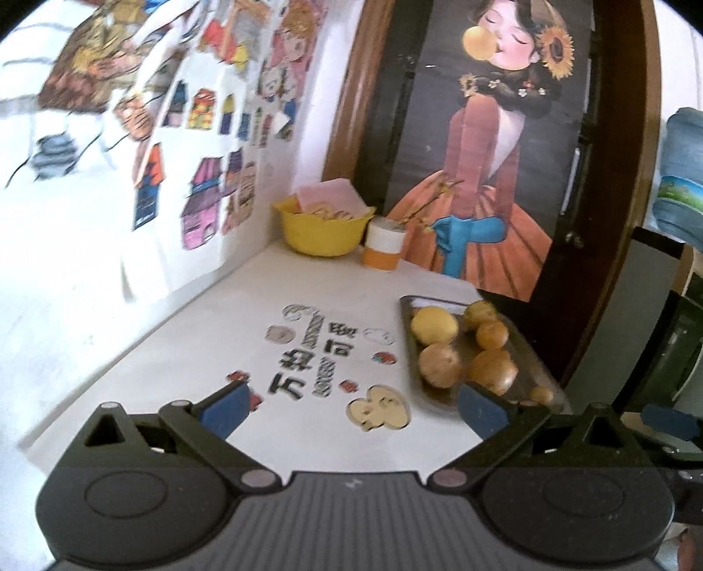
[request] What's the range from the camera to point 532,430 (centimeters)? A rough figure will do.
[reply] 7 centimeters.
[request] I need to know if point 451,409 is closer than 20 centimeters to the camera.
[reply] No.
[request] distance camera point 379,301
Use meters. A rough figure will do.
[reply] 0.55 meters.
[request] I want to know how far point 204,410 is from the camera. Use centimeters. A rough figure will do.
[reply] 10 centimeters.
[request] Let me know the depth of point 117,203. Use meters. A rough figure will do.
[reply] 0.21 meters.
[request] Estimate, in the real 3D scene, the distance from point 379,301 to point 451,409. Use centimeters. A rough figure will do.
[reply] 28 centimeters.
